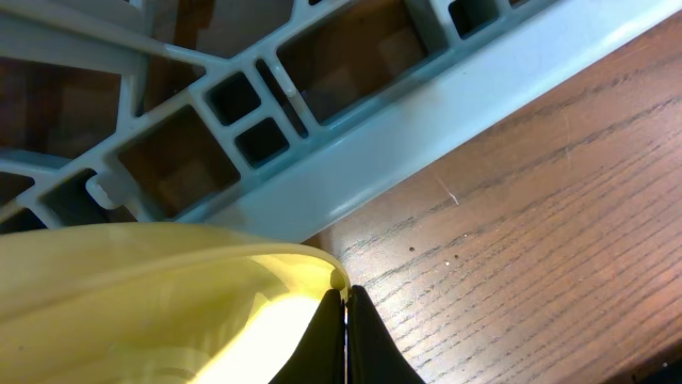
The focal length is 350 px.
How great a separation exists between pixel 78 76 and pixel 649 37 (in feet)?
0.617

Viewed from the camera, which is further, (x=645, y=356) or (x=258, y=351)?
(x=645, y=356)

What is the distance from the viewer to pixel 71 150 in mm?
104

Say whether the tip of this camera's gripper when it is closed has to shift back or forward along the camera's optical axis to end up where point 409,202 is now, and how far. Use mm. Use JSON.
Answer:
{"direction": "forward", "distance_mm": 30}

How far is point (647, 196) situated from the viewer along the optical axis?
0.452 feet

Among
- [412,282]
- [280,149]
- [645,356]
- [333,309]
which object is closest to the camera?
[333,309]

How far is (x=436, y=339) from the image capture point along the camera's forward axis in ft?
0.463

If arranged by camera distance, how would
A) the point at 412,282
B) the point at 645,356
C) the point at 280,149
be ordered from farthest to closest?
the point at 645,356
the point at 412,282
the point at 280,149

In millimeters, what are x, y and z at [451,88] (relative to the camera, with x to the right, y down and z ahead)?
(28, -25, 84)

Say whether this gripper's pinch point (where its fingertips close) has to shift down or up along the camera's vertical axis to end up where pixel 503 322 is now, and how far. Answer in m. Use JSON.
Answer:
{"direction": "down", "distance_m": 0.021}

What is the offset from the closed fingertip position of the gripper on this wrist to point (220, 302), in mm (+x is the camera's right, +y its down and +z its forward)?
(-35, -1, 9)

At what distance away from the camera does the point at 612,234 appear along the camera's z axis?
0.140 metres

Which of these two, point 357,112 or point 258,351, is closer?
point 357,112

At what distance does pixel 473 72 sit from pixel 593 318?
5.24 inches

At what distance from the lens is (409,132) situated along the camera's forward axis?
8.5cm

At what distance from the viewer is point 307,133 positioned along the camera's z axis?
9.6 cm

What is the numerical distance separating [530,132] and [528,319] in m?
0.079

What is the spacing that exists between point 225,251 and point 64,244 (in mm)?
34

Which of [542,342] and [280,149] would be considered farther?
[542,342]

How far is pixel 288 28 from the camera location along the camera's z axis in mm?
88

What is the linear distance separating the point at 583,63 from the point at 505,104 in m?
0.023

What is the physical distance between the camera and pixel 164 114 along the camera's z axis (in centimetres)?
8.9

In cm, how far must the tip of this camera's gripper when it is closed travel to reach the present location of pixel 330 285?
1.2

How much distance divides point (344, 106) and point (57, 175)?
0.082 meters

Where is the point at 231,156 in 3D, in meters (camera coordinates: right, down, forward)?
(-0.029, -0.009, 0.093)

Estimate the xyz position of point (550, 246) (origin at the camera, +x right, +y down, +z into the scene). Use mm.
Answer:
(85, 23, 137)

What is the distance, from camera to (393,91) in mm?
91
